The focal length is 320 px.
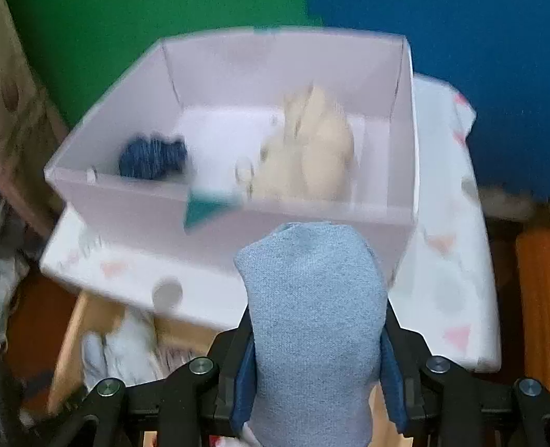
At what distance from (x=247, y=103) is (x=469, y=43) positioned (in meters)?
0.343

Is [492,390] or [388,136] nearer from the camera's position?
[492,390]

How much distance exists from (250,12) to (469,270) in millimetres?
471

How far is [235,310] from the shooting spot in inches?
10.88

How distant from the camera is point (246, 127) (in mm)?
399

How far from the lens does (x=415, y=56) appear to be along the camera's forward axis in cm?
40.6

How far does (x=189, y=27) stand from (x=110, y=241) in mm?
381

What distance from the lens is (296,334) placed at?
8.9cm

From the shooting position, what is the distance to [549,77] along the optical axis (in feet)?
1.081

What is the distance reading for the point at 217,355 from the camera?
0.087 metres

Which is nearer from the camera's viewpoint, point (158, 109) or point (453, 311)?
point (453, 311)

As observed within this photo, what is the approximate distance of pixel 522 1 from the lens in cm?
26.4

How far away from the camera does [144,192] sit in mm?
211

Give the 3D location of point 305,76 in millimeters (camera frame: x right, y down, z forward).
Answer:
(33, -176, 354)

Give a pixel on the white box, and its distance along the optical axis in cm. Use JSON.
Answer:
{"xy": [237, 207], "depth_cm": 19.4}

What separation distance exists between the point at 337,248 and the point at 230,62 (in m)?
0.344

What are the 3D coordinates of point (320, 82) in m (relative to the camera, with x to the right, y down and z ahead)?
(0.052, -0.169, 0.355)

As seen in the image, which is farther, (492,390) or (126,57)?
(126,57)
